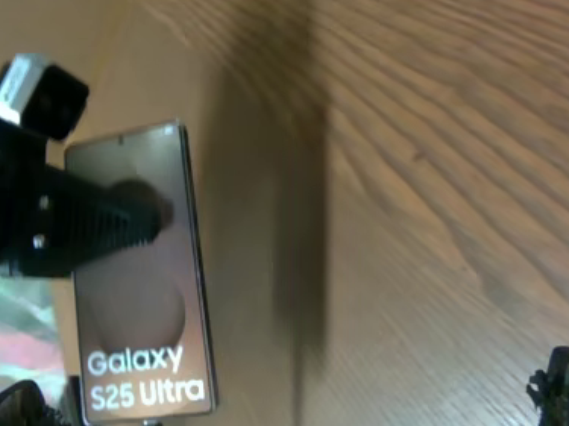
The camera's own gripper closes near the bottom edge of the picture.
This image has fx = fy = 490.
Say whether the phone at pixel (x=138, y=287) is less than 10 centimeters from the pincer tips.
no
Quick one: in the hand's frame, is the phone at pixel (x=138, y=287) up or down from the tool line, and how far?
down: 6.9 centimeters
